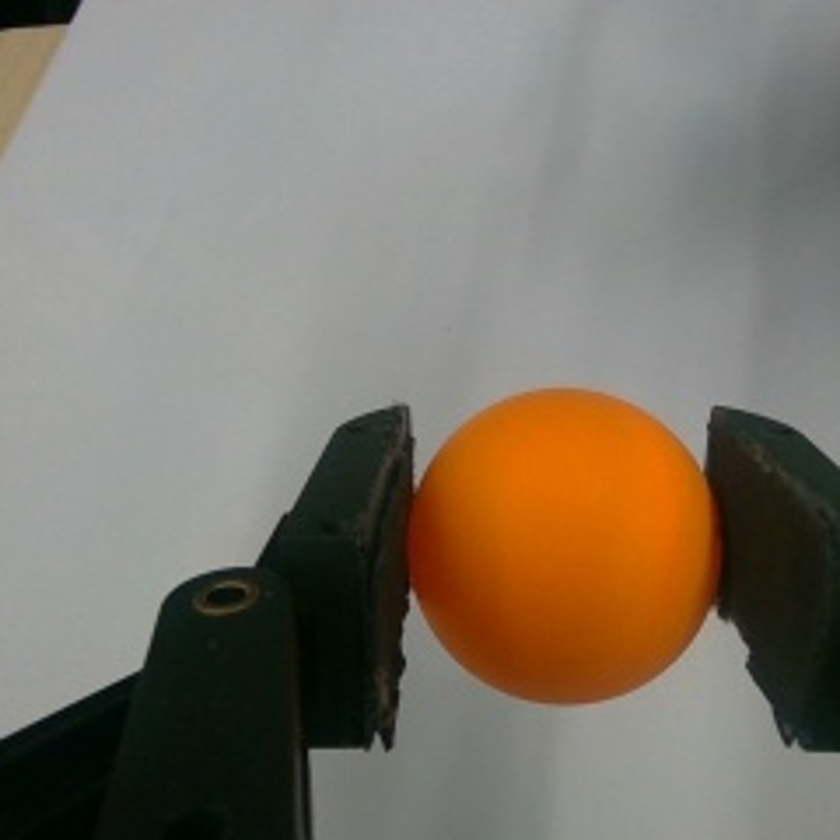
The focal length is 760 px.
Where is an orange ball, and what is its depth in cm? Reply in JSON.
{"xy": [561, 540], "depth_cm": 7.4}
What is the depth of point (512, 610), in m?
0.076
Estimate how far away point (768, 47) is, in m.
0.302
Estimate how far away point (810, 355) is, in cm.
24.8
